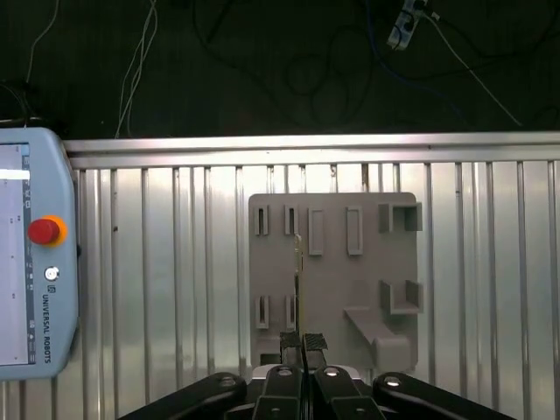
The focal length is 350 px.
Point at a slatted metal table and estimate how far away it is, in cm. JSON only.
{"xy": [489, 289], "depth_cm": 43.6}
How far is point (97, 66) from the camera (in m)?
1.283
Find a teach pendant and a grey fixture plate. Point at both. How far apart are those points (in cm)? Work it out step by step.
Teach pendant: at (30, 262), depth ~ 40.5 cm
Grey fixture plate: at (351, 289), depth ~ 42.8 cm
Gap across the image ~ 38.5 cm
Depth gap = 42.8 - 40.5 = 2.3 cm
Total distance = sqrt(gap across the image**2 + depth gap**2) = sqrt(38.5**2 + 2.3**2) = 38.6 cm
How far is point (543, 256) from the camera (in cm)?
43.6
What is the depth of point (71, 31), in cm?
129.2
